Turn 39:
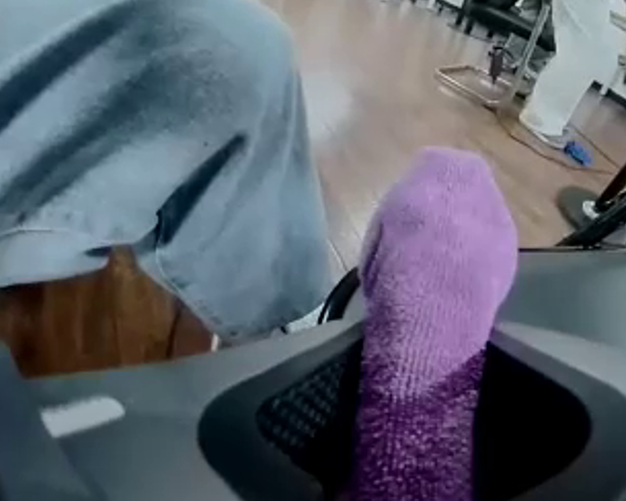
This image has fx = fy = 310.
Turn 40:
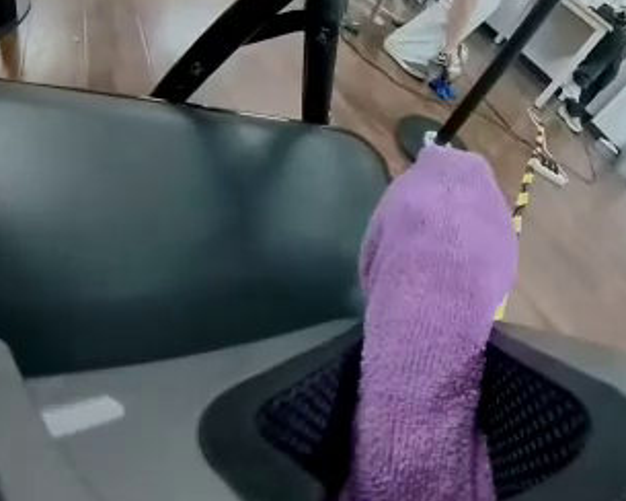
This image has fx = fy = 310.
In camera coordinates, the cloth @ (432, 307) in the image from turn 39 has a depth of 8 cm.
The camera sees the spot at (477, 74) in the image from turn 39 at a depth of 151 cm.
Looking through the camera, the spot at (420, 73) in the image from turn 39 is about 142 cm away.
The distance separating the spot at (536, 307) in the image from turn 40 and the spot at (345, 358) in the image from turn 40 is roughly 86 cm.
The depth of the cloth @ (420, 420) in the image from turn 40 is 8 cm.
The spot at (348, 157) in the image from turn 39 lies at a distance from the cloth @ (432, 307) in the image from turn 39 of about 87 cm.
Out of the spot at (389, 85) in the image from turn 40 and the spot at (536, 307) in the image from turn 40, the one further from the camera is the spot at (389, 85) in the image from turn 40.
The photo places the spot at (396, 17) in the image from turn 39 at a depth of 228 cm.
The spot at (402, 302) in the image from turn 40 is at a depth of 8 cm.
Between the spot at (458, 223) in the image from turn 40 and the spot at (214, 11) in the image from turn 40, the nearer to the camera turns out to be the spot at (458, 223) in the image from turn 40.
